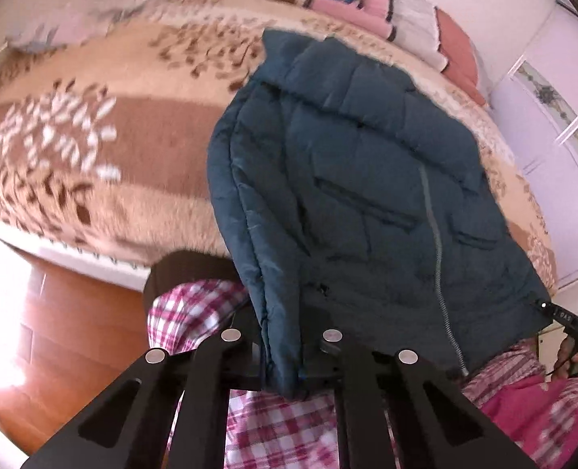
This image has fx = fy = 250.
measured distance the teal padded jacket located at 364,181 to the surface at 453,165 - 17.2 centimeters.
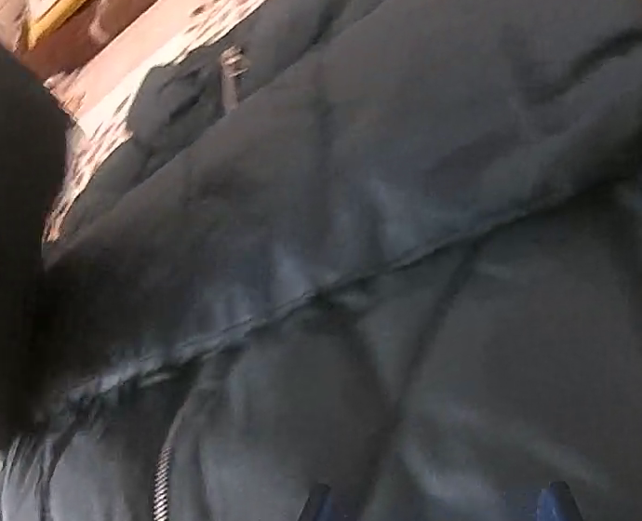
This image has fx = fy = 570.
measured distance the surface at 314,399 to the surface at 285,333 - 3.8 centimeters.
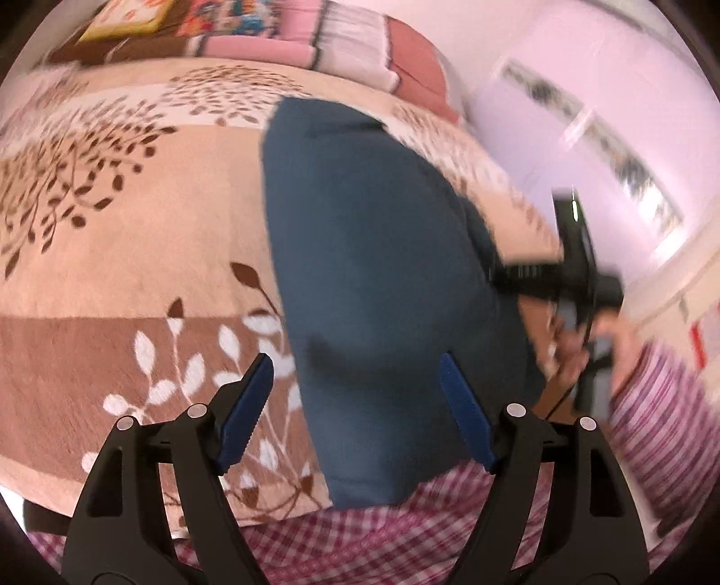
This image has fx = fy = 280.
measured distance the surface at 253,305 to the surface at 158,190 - 18.0 centimeters.
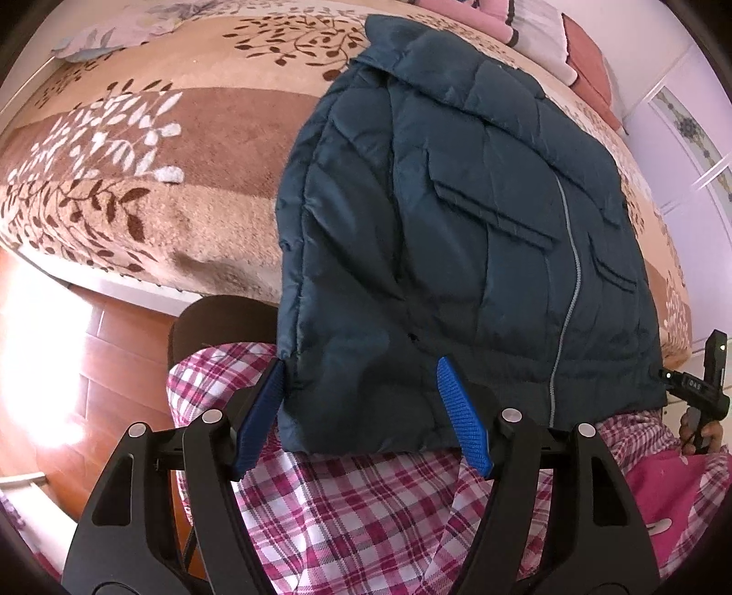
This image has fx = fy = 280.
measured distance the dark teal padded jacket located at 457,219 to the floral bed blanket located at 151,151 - 24.7 centimeters.
